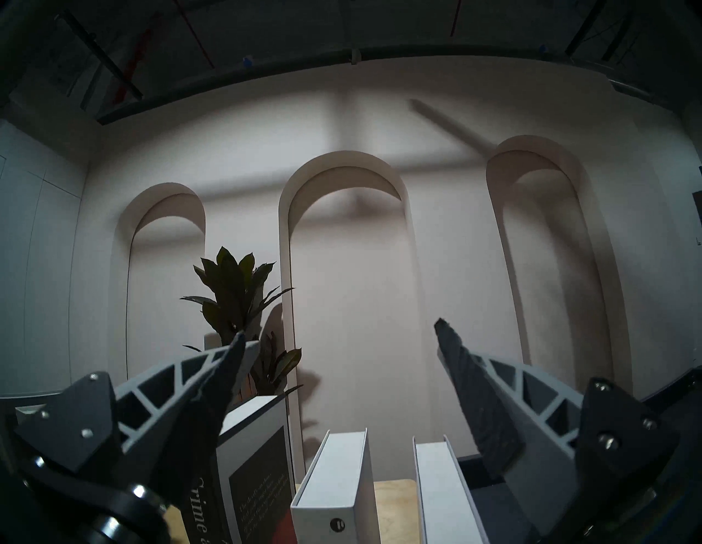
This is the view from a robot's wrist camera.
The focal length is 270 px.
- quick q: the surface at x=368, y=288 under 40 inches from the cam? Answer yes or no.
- No.
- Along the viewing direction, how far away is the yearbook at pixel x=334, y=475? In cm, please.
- The distance from the camera to the yearbook at pixel x=334, y=475 is 21.9 centimeters.
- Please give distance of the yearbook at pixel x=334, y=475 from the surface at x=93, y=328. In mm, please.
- Between the yearbook at pixel x=334, y=475 and the surface at x=93, y=328, the distance is 2236 millimeters.
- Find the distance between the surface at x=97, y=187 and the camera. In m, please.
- In camera coordinates, the surface at x=97, y=187 has a depth of 1.814 meters.
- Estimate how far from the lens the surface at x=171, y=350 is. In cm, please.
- The surface at x=171, y=350 lies at roughly 168.7 centimeters from the camera.
